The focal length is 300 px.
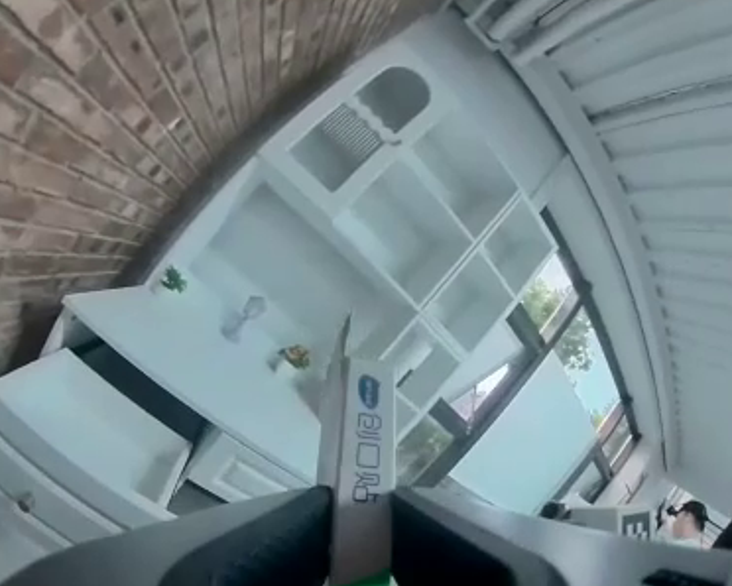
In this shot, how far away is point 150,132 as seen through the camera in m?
0.511

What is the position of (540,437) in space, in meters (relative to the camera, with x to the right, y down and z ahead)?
(1.519, 1.188, 2.146)

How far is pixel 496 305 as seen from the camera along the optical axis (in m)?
1.155

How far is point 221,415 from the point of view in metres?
0.507

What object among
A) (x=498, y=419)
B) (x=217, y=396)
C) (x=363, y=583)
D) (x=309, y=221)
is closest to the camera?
(x=363, y=583)

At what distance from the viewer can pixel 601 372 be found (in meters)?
2.398

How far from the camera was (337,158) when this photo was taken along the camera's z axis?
89.0 centimetres

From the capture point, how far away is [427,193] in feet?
3.310

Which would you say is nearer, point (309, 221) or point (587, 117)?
point (309, 221)

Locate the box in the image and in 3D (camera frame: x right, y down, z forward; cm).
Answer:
(359, 494), at (-0.2, 6.8, 8.5)

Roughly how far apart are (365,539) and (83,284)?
0.959m

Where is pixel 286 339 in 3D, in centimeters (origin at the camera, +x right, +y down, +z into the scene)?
(-32.4, 18.3, 116.5)

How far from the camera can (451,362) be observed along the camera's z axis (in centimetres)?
109.4

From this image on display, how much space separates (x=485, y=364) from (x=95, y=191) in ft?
7.046

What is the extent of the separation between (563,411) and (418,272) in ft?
7.047

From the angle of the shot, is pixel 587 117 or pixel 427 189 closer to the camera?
pixel 427 189

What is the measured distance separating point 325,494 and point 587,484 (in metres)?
4.247

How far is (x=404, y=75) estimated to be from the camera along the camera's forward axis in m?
0.919
